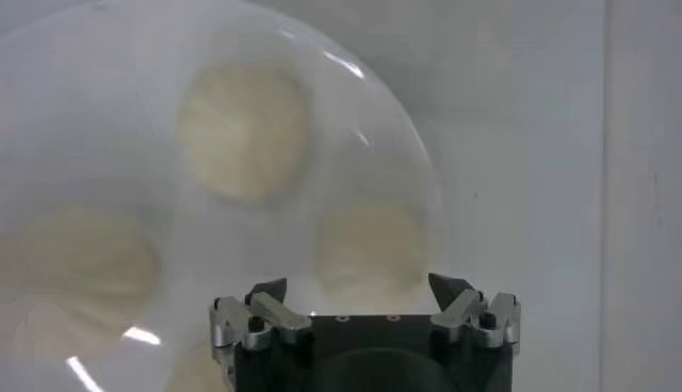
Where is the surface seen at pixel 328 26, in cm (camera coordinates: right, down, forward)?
(-1.1, -12.8, 25.4)

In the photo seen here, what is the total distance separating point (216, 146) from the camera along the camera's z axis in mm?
225

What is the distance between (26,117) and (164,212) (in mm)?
84

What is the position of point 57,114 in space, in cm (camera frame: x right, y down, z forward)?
(-15.8, -4.8, 19.1)

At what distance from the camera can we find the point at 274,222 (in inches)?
9.40

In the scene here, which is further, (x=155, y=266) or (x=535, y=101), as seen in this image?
(x=535, y=101)

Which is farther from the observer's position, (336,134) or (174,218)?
(336,134)

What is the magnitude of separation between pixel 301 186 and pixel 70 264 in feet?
0.465

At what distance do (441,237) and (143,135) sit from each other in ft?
0.702

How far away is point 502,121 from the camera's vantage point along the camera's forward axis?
0.304m

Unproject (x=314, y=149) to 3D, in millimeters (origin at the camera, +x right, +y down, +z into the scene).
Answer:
(-20, -37, 244)

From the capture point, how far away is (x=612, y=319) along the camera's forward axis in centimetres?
34.0

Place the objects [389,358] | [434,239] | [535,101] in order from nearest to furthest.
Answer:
1. [389,358]
2. [434,239]
3. [535,101]

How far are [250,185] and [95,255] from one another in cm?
9.8

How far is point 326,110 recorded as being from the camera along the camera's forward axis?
24.1 centimetres

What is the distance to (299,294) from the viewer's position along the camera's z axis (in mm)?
245

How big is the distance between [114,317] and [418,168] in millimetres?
213

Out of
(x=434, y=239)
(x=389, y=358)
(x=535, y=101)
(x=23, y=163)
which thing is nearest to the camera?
(x=389, y=358)

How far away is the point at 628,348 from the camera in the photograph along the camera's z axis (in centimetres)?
34.1

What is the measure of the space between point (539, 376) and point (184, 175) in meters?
0.347

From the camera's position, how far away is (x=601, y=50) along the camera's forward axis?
1.115 ft

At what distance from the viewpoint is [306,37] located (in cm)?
22.4

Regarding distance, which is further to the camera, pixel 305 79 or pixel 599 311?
pixel 599 311
